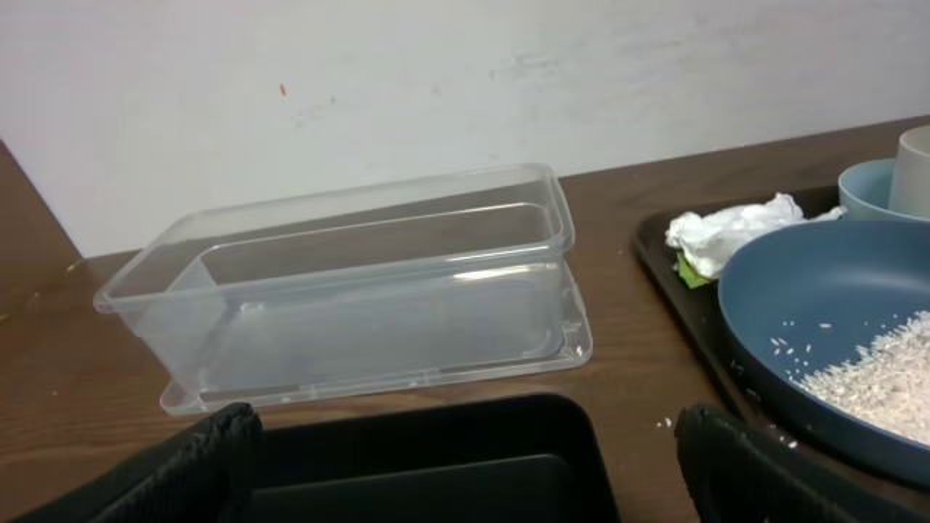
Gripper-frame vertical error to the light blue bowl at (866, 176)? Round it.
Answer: Down by 3 centimetres
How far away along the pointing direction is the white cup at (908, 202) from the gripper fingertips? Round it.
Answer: 25 centimetres
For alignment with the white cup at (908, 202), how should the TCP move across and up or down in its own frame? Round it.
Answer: Right by 32 centimetres, down by 4 centimetres
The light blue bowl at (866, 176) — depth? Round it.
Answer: 38 centimetres
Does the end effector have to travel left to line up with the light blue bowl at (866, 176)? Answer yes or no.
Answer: No
